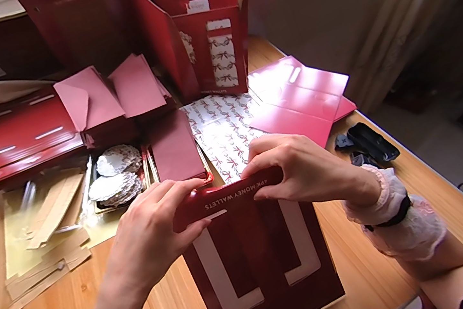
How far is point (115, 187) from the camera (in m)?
0.49
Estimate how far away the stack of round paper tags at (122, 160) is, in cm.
55.0
